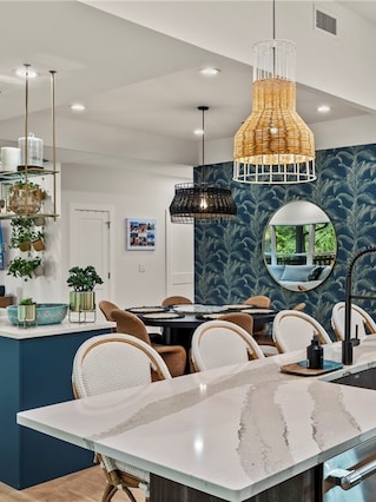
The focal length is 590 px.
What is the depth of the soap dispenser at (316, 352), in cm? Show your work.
Endpoints: (314, 335), (315, 370)
True size ≈ 14.2 cm
Size in pixels = √((315 − 314)² + (370 − 335)²) = 35 px
Depth = focal length × true size ÷ size in pixels = 590 × 14.2 ÷ 35 = 239.4 cm
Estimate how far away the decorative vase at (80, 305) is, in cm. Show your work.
Endpoints: (82, 290), (82, 323)
True size ≈ 21.0 cm
Size in pixels = 323 − 290 = 33 px
Depth = focal length × true size ÷ size in pixels = 590 × 21.0 ÷ 33 = 375.5 cm
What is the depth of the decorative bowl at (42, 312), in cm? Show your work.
Endpoints: (6, 315), (67, 313)
True size ≈ 37.9 cm
Size in pixels = √((67 − 6)² + (315 − 313)²) = 61 px
Depth = focal length × true size ÷ size in pixels = 590 × 37.9 ÷ 61 = 366.6 cm
